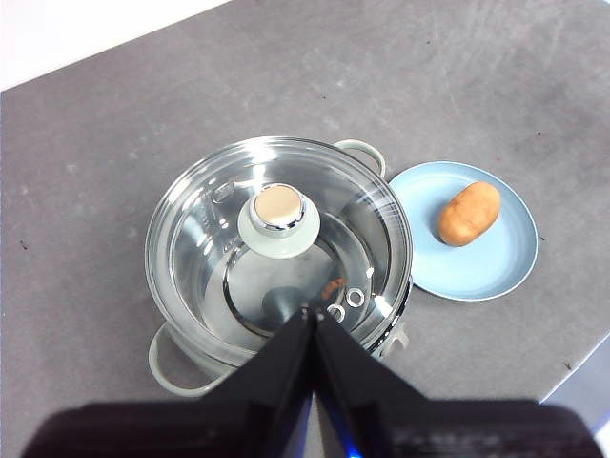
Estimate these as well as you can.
Operator: What's the actual width across the potato?
Robot: 0.053 m wide.
Operator: What is the length of the potato at its widest or tallest, whichever is longer?
Robot: It measures roughly 0.090 m.
Operator: So how far away from us is the lid located at (278, 224) in this picture?
Robot: Approximately 0.346 m.
